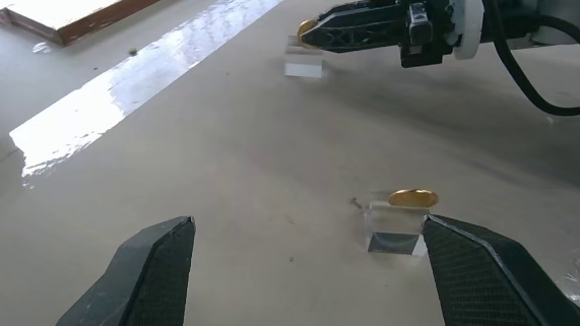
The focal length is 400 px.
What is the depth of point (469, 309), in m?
0.079
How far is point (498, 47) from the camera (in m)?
0.241
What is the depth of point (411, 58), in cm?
26.7
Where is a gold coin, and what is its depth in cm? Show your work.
Position in the image: (425, 199)
Opposite edges: (390, 196), (438, 199)
Size in the image = sqrt((438 - 390)^2 + (199 - 196)^2) = 48 px
Actual size ≈ 2.2 cm
Depth = focal length * actual size / size in the image = 400 * 2.2 / 48 = 18.3 cm
